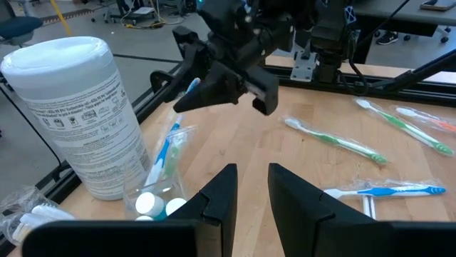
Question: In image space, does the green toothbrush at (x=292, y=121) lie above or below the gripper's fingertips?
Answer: above

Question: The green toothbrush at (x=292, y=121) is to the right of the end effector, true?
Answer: yep

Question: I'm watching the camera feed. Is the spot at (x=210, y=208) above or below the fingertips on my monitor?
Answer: below

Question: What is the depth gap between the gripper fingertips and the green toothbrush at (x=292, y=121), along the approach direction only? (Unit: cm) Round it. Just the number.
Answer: 35

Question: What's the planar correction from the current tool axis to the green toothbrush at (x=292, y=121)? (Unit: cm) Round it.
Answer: 11 to the right; 9 down

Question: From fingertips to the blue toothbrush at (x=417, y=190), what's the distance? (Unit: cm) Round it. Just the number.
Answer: 35

